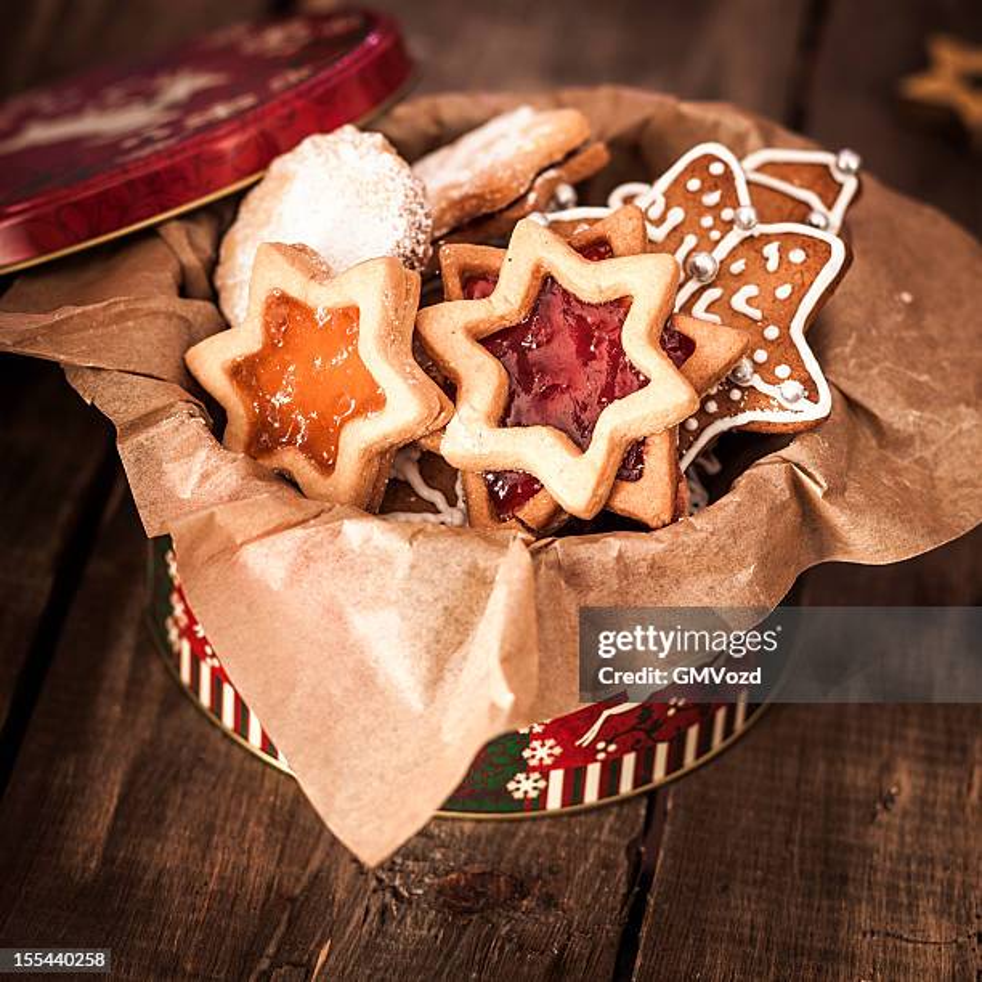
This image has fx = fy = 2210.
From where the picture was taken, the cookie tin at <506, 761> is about 587mm away.
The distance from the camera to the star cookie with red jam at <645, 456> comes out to 571mm.
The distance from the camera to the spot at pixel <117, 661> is 648mm.
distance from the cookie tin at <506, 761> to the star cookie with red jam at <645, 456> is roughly 90mm
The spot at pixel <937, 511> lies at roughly 595mm from the camera.
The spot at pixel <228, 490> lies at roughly 559mm from the camera.
